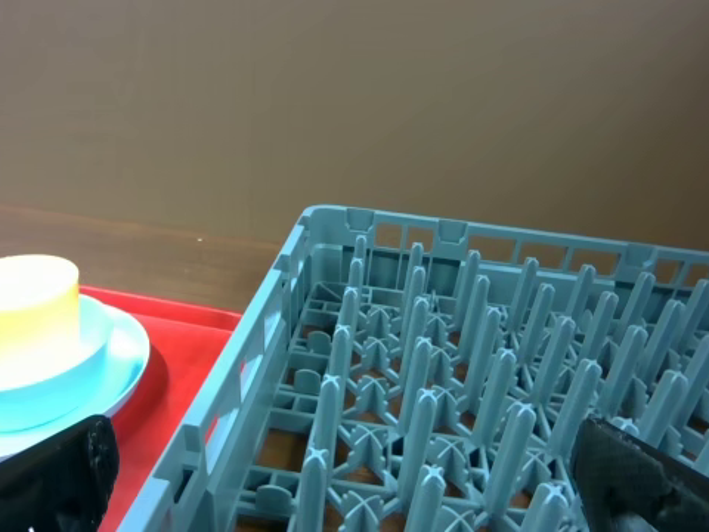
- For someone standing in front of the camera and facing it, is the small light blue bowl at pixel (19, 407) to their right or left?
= right
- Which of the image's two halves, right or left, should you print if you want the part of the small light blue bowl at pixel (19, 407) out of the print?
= right
